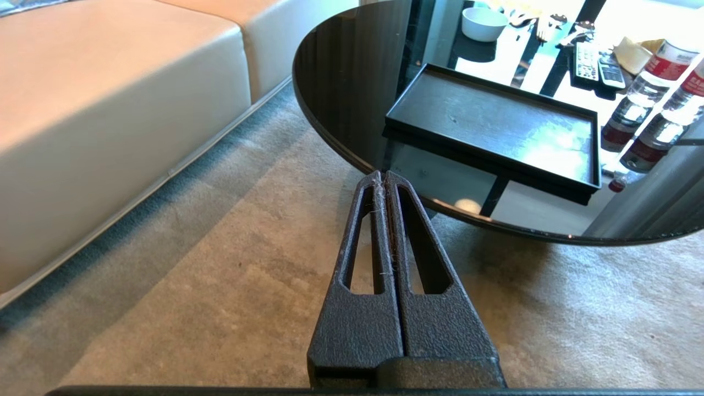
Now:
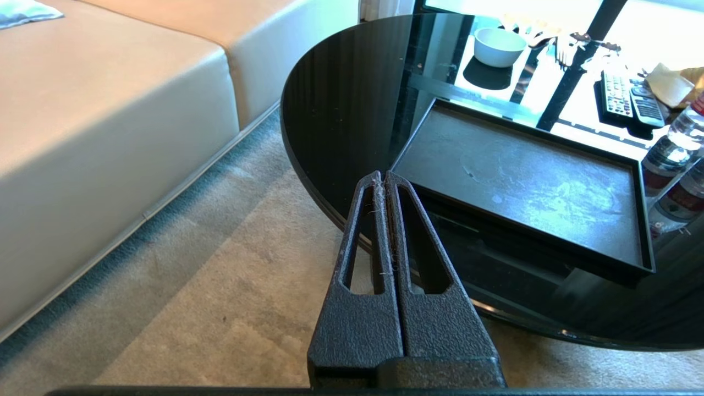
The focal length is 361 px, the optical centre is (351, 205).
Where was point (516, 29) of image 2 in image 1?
[501, 11]
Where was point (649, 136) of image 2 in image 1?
[612, 97]
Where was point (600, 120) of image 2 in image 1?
[572, 84]
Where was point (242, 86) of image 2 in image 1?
[255, 62]
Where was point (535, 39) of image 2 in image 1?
[518, 19]
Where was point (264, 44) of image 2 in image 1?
[275, 25]
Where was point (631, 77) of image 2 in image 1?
[600, 50]
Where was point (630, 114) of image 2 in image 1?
[596, 78]
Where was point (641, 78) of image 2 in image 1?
[610, 51]
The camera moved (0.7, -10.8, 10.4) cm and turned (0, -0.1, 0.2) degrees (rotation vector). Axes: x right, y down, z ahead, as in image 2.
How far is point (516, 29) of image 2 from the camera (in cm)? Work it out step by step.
In image 1: (501, 11)
Lens distortion: small
Without the rotation = (501, 11) rotated by (0, 0.1, -0.2) degrees = (501, 10)
Shift in y = 10 - 29 = -19 px
Pixels from centre = 10 - 205 = -195 px
Depth = (focal length × move down - pixels from centre × move ahead) / shift = (361 × (-10.8) - (-195) × 10.4) / (-19) = (-3898.8 - (-2028)) / (-19) = -1870.8 / (-19) = 98.5 cm
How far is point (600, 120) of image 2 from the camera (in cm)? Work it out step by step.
In image 1: (572, 84)
Lens distortion: small
Without the rotation = (572, 84) rotated by (0, 0.1, -0.2) degrees = (572, 83)
Shift in y = 83 - 120 = -37 px
Pixels from centre = 83 - 205 = -122 px
Depth = (focal length × move down - pixels from centre × move ahead) / shift = (361 × (-10.8) - (-122) × 10.4) / (-37) = (-3898.8 - (-1268.8)) / (-37) = -2630 / (-37) = 71.1 cm
